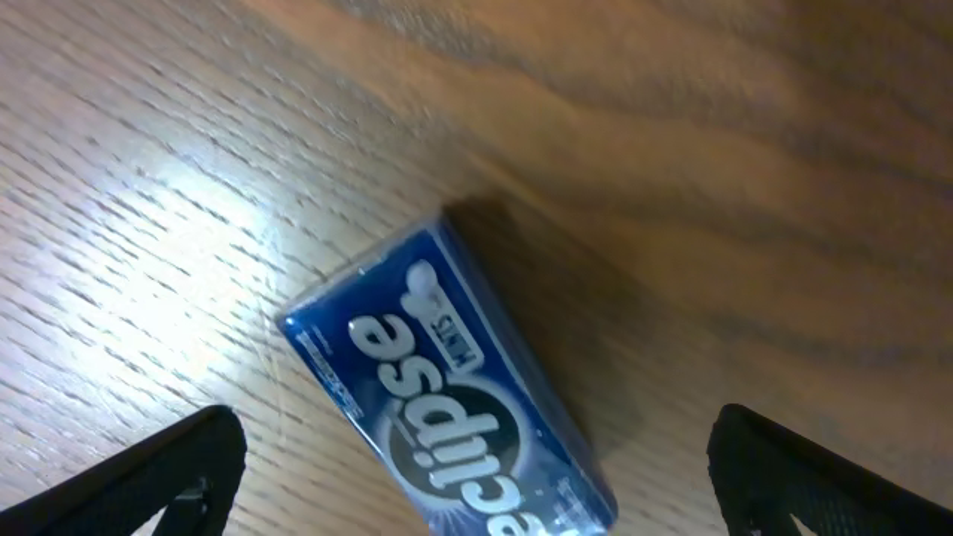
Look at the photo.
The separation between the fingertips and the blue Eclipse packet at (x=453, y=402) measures 0.009 metres.
